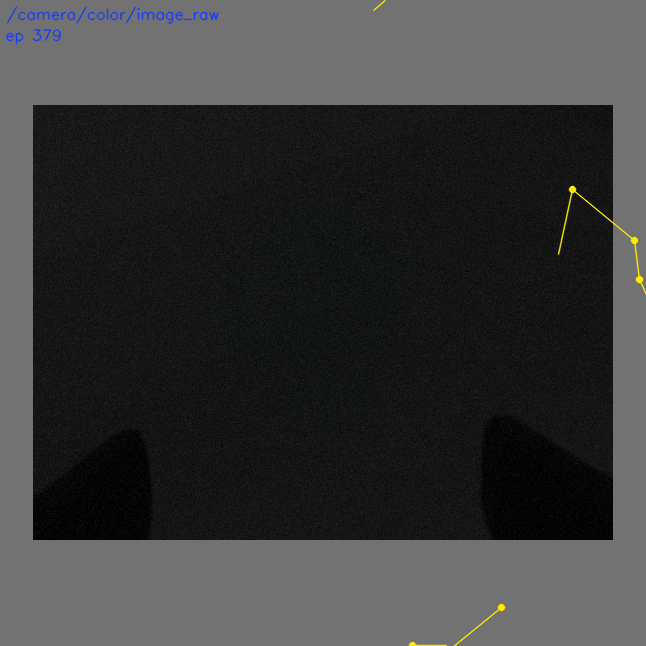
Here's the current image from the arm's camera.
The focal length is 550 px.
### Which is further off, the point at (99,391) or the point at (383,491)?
The point at (99,391).

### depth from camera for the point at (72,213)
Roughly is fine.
23in.

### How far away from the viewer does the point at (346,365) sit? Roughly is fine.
18in.

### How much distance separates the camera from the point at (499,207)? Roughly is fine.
25in.

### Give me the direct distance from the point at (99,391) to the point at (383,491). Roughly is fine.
10in.

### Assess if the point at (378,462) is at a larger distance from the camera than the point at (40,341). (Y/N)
N.

